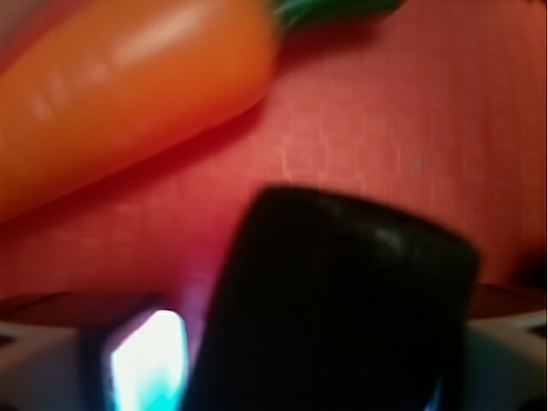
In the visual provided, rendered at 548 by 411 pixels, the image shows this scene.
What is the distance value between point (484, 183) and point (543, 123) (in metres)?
0.04

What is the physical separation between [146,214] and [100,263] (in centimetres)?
2.2

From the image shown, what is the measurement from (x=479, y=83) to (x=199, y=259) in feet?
0.37

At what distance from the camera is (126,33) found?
63 millimetres

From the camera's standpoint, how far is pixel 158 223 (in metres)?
0.09

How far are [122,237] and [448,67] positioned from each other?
12.5 cm

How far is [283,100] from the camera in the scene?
0.299 feet

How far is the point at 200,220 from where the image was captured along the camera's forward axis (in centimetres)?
9.1

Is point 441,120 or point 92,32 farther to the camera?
point 441,120

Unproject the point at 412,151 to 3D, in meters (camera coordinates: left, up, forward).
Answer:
(-0.050, 0.019, 0.092)

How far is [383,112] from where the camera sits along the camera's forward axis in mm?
92

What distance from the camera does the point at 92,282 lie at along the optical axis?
0.09 m

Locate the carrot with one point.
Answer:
(120,93)

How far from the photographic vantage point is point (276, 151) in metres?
0.09

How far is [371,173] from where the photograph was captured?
9.2 centimetres

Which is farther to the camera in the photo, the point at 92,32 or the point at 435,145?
the point at 435,145

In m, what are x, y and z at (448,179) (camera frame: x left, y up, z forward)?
(-0.063, 0.010, 0.092)
